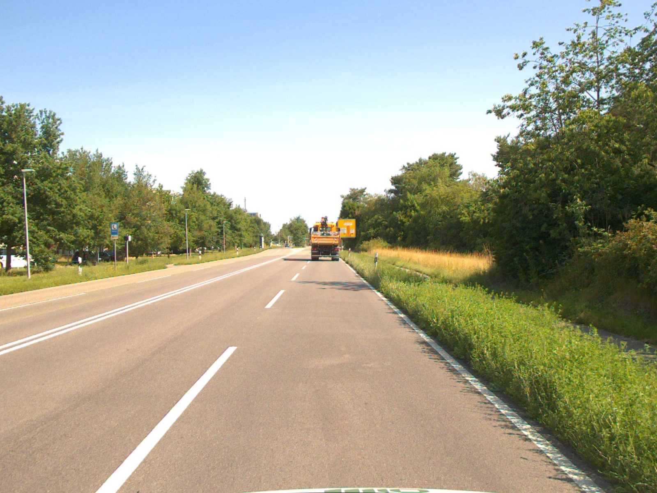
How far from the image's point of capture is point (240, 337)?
10774mm

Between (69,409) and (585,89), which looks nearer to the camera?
(69,409)

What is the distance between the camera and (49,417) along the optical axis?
592 centimetres

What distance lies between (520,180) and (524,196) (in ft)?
1.77

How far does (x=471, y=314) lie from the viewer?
9632mm

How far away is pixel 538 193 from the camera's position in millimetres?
19135

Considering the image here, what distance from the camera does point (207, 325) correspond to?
484 inches

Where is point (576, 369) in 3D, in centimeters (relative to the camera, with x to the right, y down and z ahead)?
(213, 101, 566)

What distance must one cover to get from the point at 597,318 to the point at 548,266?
739cm

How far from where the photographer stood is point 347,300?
1820cm

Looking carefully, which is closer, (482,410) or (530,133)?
(482,410)

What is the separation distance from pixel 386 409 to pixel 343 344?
3.92 m

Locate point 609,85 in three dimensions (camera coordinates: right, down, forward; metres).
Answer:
(9.46, -5.15, 22.09)

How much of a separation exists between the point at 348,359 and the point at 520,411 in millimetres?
3101

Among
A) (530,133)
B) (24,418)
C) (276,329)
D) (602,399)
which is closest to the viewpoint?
(602,399)

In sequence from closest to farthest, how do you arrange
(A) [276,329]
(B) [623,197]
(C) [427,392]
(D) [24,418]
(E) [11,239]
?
1. (D) [24,418]
2. (C) [427,392]
3. (A) [276,329]
4. (B) [623,197]
5. (E) [11,239]

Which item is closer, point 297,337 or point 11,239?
point 297,337

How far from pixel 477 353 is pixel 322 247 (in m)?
49.6

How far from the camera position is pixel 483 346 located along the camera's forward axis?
809 cm

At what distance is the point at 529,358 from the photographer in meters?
6.73

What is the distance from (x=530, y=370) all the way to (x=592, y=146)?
538 inches

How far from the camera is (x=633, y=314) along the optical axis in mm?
13384

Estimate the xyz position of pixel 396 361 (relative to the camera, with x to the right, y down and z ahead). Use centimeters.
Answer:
(90, 144, 873)
